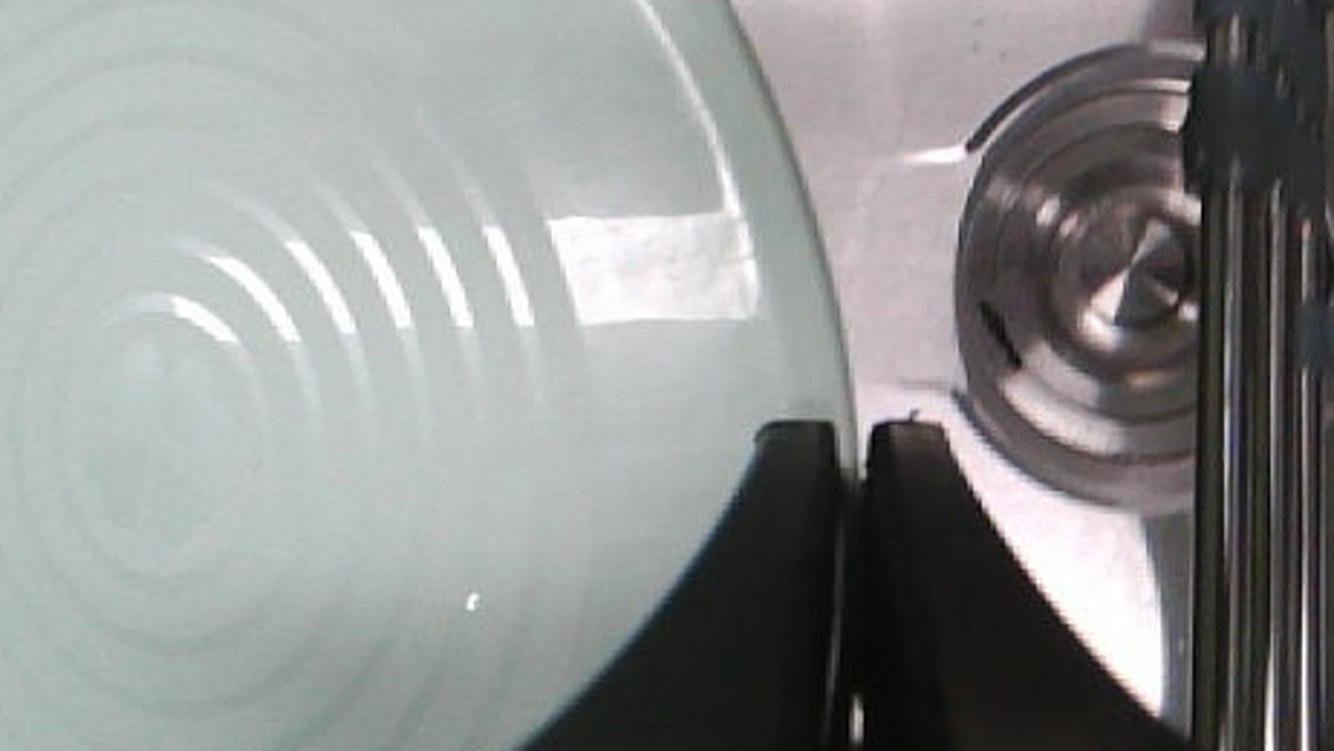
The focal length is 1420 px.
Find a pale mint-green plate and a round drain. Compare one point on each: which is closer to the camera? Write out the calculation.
Pale mint-green plate: pixel (379, 272), depth ≈ 16.7 cm
Round drain: pixel (1078, 226), depth ≈ 43.6 cm
Compare the depths: 16.7 < 43.6
Closer: pale mint-green plate
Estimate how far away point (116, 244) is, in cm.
17.8
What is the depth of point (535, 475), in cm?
15.9
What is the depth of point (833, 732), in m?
0.10
